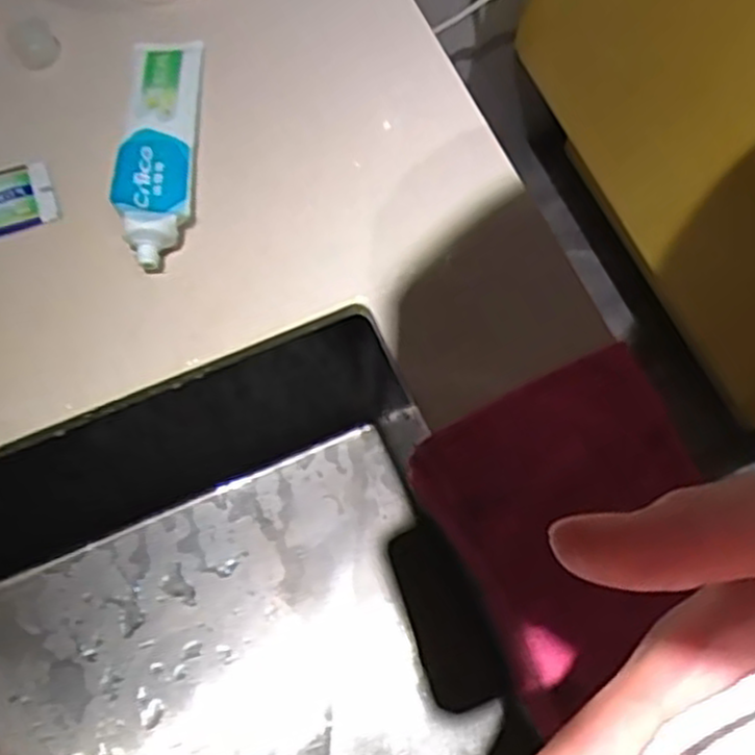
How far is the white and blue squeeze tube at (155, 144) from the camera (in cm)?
48.2
